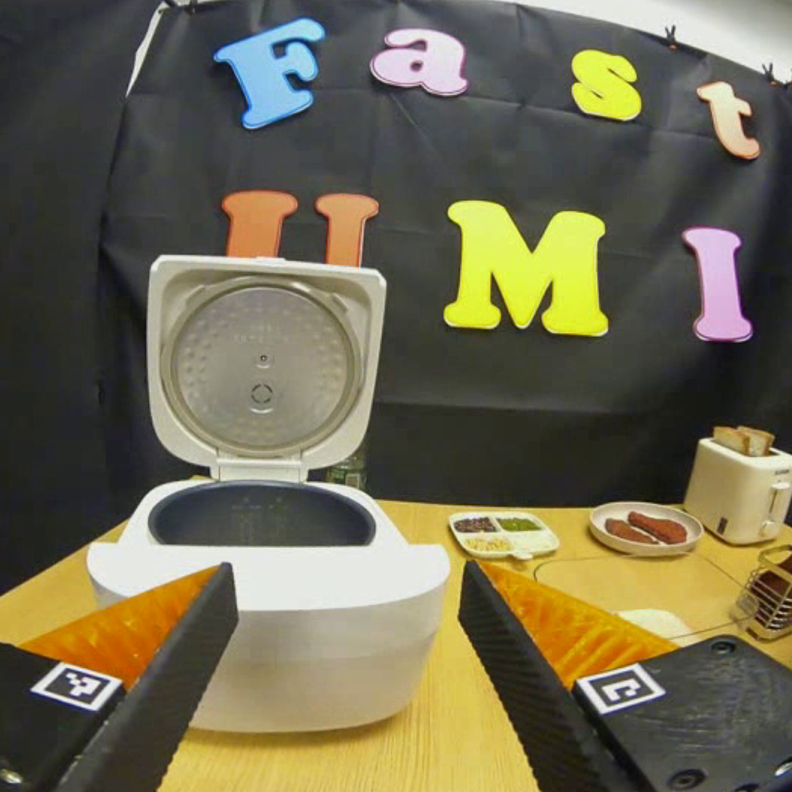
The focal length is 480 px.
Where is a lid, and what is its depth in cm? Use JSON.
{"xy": [267, 323], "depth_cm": 43.7}
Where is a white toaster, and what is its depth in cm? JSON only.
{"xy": [742, 486], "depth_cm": 53.5}
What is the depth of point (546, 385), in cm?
87.3
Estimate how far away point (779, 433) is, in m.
0.782
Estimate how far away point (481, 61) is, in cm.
83.1
